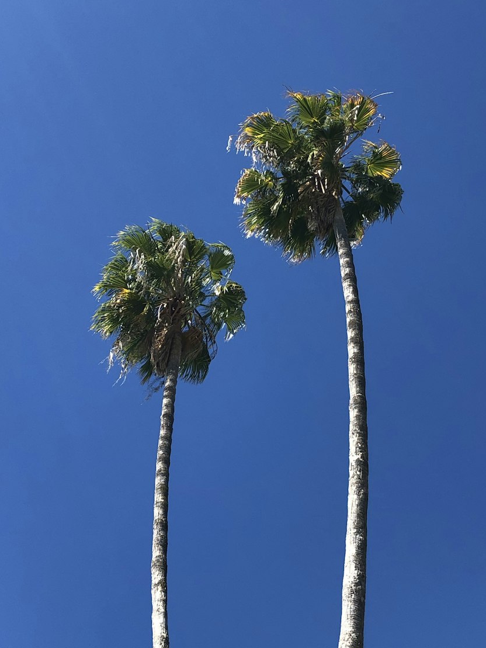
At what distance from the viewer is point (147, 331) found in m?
17.6

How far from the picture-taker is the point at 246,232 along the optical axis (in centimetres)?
1661

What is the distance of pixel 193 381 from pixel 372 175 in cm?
696

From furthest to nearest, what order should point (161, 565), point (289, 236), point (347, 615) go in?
point (289, 236) > point (161, 565) > point (347, 615)

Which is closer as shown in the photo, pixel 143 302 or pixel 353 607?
pixel 353 607

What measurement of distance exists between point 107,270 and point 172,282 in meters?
1.87

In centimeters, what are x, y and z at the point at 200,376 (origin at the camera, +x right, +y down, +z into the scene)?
(-113, 137, 1886)

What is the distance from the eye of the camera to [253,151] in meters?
16.3

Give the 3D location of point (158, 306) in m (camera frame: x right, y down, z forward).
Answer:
(-2.06, -0.43, 17.42)

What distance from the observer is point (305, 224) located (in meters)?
16.3

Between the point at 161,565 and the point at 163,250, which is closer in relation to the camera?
the point at 161,565

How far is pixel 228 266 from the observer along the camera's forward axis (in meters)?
19.3

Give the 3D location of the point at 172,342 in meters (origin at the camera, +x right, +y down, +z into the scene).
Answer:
(-1.74, 0.45, 17.51)

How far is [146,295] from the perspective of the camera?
58.2ft

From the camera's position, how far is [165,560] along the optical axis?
13987 mm

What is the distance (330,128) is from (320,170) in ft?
3.18

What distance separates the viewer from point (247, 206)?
1653 centimetres

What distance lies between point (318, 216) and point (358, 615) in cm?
885

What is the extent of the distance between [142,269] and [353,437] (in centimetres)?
821

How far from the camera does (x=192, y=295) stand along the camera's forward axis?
1795cm

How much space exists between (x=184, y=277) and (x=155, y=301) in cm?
106

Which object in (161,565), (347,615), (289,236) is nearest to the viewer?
(347,615)

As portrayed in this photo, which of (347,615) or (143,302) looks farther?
(143,302)
